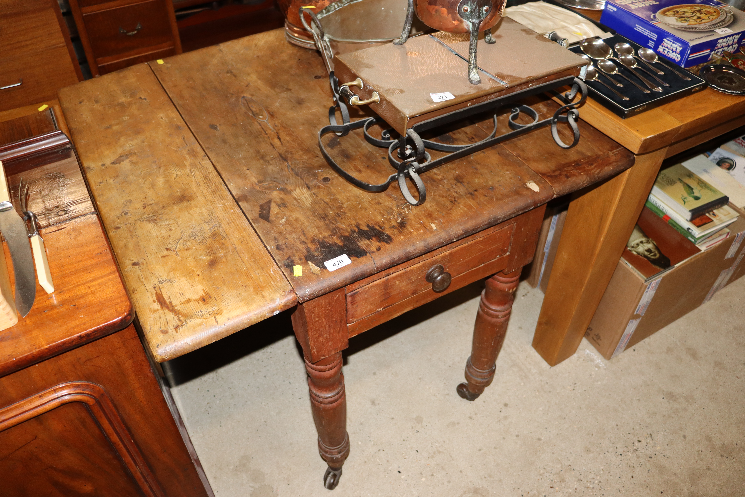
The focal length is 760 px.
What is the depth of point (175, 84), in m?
1.518
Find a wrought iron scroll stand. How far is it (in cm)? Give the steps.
Position in the image: (416, 147)
Edges: (322, 154), (584, 100)
Apparent size = sqrt((584 - 322)^2 + (154 - 100)^2) = 268 px
Real size: about 45.3 cm
Distance from the camera = focal length * real size / apparent size = 760 * 45.3 / 268 = 128.5 cm
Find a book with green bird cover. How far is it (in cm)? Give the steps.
Position in the image: (687, 192)
Edges: (655, 179), (725, 205)
Apparent size = sqrt((725 - 655)^2 + (205 - 179)^2) = 75 px
Real size: about 17.3 cm
Distance from the camera = focal length * real size / apparent size = 760 * 17.3 / 75 = 175.3 cm
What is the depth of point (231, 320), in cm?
110.1
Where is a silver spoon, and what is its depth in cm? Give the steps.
Position in the image: (654, 59)
Edges: (639, 50), (690, 80)
Apparent size = sqrt((690 - 639)^2 + (80 - 50)^2) = 59 px
Real size: about 11.4 cm
Distance from the camera = focal length * real size / apparent size = 760 * 11.4 / 59 = 146.8 cm
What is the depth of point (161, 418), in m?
1.224
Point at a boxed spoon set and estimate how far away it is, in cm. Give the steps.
Position in the image: (633, 77)
Edges: (569, 48), (705, 87)
Apparent size = sqrt((705 - 569)^2 + (87 - 48)^2) = 141 px
Real size: about 26.4 cm
Distance from the camera = focal length * real size / apparent size = 760 * 26.4 / 141 = 142.3 cm
